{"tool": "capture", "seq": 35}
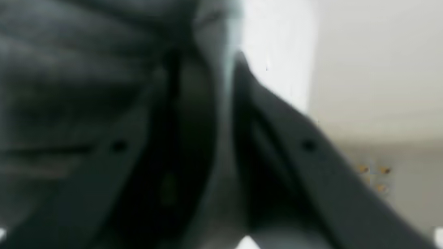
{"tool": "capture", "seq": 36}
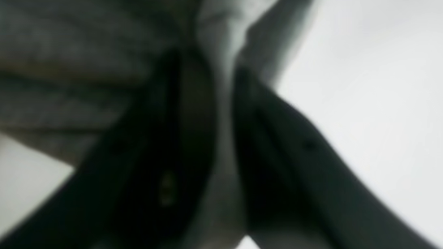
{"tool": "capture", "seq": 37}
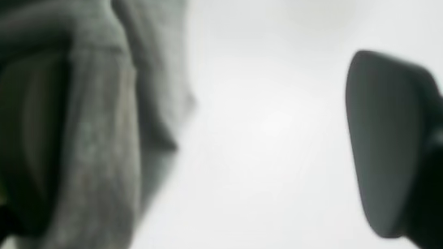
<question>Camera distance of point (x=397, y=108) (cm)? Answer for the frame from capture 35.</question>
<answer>111.2 cm.</answer>
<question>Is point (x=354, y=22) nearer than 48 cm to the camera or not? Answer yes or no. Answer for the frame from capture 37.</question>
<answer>Yes.</answer>
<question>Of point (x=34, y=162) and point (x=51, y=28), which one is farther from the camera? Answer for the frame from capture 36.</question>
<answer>Point (x=34, y=162).</answer>
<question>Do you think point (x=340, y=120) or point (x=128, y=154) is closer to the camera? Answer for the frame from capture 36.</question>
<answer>Point (x=128, y=154).</answer>
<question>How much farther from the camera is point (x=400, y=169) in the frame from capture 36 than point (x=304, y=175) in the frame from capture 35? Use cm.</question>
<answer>12.4 cm.</answer>
